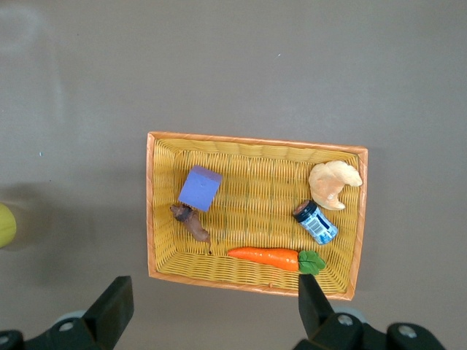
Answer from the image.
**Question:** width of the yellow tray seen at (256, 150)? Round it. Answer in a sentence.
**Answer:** My estimate is 40 centimetres.

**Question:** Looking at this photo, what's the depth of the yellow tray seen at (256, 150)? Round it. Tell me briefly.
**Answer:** Approximately 52 centimetres.

